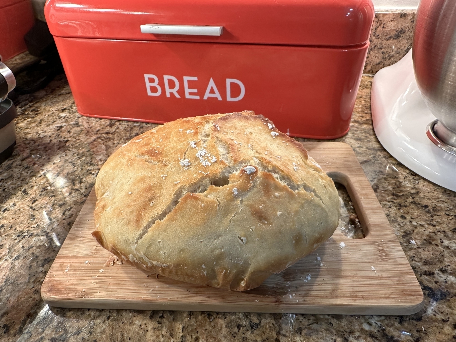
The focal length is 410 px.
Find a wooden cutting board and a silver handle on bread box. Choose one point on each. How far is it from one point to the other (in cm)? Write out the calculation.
Wooden cutting board: at (282, 292), depth ≈ 38.7 cm
Silver handle on bread box: at (181, 30), depth ≈ 50.8 cm
Offset across the image ≈ 31.0 cm
Depth offset = 50.8 − 38.7 = 12.1 cm
Total distance = √(offset across the image² + depth offset²) = √(31.0² + 12.1²) = 33.3 cm
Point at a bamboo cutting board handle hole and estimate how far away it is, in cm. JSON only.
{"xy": [355, 197], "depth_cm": 48.2}
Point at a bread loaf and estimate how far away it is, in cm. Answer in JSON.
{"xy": [214, 200], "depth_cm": 37.0}
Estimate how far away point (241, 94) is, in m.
0.56
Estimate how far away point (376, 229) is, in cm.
43.9
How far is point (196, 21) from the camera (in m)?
0.51
